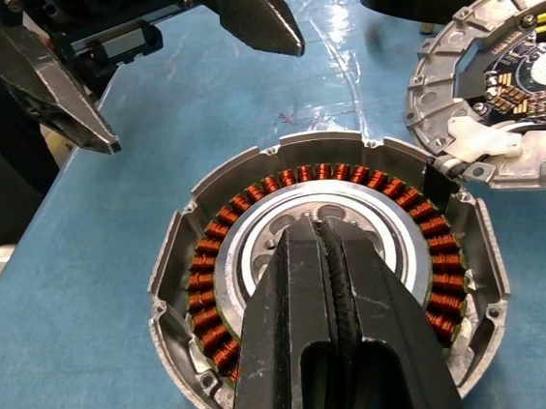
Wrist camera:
Q: From the camera, how far is the spot at pixel (468, 138)? Report lengths in mm. Spell it out.
A: one hundred thirteen millimetres
Q: distance camera the spot at pixel (92, 189)
Report lengths in mm. Spell it out.
A: one hundred ninety-two millimetres
Q: Distance of the spot at pixel (200, 266) from the lens? Report lengths in mm. Spell it out.
A: one hundred fourteen millimetres
Q: What is the depth value of the spot at pixel (457, 74)? Report lengths in mm. Spell it out.
A: one hundred thirty-three millimetres
Q: Camera-wise, the spot at pixel (462, 299) or the spot at pixel (4, 383), which is closer?
A: the spot at pixel (462, 299)
Q: Depth of the spot at pixel (180, 286) from the viewer? Report lengths in mm. Spell it out.
A: one hundred sixteen millimetres
